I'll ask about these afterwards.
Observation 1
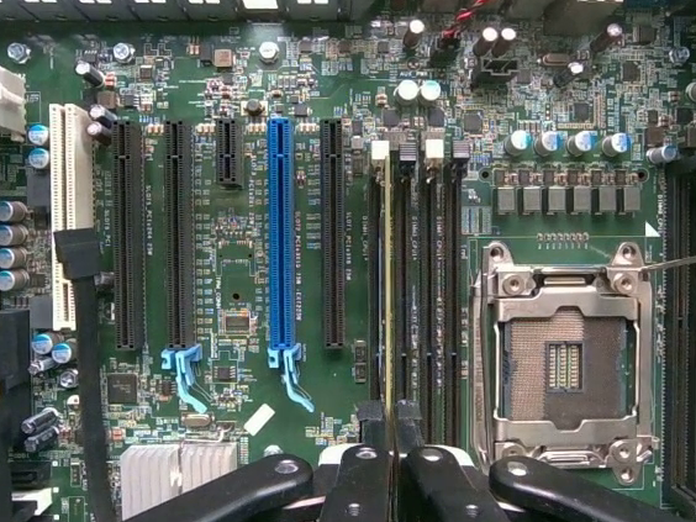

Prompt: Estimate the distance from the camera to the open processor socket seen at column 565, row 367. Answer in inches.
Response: 7.8 inches.

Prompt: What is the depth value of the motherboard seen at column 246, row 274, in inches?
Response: 7.9 inches.

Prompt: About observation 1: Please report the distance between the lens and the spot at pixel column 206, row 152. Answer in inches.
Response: 7.8 inches.

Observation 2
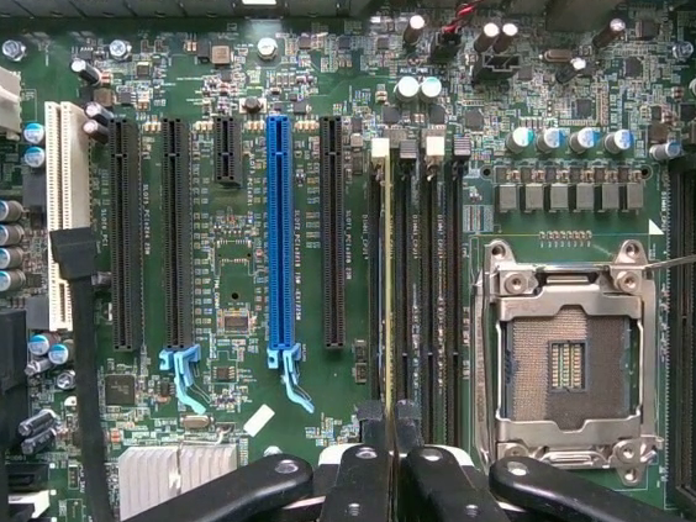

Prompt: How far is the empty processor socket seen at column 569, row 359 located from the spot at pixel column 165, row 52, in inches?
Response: 8.1 inches.

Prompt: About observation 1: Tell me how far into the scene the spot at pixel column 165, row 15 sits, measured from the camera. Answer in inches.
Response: 7.5 inches.

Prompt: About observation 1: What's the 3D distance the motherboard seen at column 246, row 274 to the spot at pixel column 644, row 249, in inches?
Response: 6.6 inches.

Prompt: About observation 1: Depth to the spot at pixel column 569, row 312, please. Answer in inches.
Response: 7.8 inches.

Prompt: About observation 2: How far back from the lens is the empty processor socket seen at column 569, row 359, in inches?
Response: 7.8 inches.

